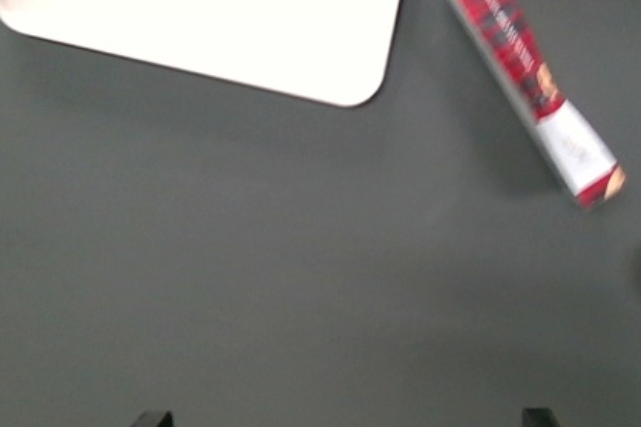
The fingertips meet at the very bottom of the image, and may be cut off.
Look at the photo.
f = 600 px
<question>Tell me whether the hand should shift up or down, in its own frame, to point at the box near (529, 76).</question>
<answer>Up</answer>
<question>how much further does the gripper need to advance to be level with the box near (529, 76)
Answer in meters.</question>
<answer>0.361m</answer>
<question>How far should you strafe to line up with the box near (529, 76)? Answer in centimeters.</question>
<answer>Right by 13.4cm</answer>
